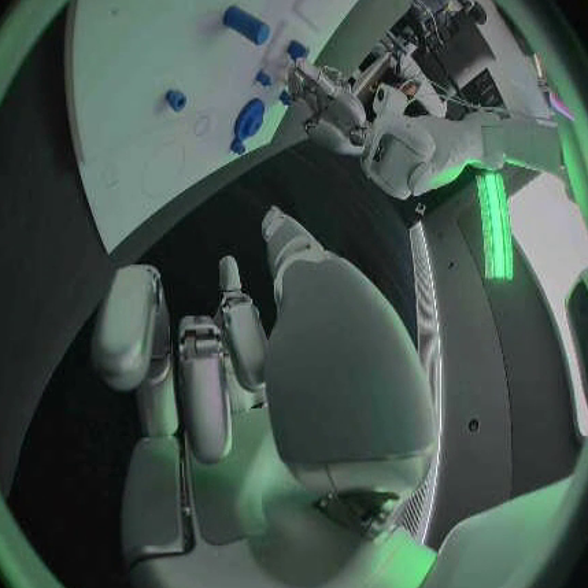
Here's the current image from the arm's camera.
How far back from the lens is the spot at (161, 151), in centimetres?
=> 14 cm
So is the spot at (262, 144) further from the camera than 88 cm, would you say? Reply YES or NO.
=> NO
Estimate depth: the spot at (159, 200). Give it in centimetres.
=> 19 cm
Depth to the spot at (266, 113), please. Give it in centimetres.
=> 27 cm
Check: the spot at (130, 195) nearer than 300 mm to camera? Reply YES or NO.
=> YES
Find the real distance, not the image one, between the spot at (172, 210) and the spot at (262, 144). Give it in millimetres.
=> 242 mm
